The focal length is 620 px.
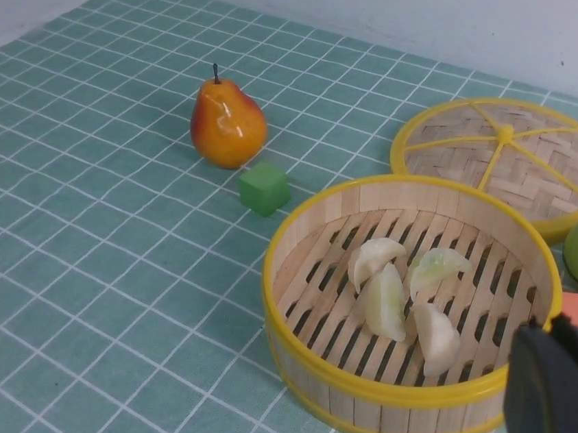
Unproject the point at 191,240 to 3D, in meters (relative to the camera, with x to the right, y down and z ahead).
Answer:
(-0.092, 0.023, 0.588)

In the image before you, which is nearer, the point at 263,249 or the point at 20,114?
the point at 263,249

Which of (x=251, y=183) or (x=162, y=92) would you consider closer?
(x=251, y=183)

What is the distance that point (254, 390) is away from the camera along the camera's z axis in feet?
1.53

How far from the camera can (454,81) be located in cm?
76.8

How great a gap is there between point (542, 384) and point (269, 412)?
15.06 inches

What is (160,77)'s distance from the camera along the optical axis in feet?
2.69

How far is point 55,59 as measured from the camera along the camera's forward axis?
87.8 cm

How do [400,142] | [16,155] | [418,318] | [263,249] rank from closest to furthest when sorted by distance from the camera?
[418,318], [263,249], [400,142], [16,155]

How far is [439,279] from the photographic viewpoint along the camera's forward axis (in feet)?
1.62

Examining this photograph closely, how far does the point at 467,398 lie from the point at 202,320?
0.747 ft

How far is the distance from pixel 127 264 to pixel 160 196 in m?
0.10

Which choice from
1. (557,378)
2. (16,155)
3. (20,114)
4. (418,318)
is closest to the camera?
(557,378)

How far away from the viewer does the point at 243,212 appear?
2.014 ft

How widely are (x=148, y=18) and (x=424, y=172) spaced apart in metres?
0.56

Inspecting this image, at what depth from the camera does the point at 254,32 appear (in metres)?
0.90

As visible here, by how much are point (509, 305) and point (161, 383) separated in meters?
0.27

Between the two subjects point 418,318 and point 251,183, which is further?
point 251,183

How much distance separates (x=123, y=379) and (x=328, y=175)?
290mm

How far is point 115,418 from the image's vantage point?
0.46 meters

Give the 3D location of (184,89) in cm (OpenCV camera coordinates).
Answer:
(-13.3, -16.1, 79.3)

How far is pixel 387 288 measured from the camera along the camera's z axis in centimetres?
46.3

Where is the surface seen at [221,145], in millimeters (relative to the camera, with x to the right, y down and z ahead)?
(-68, -72, 631)
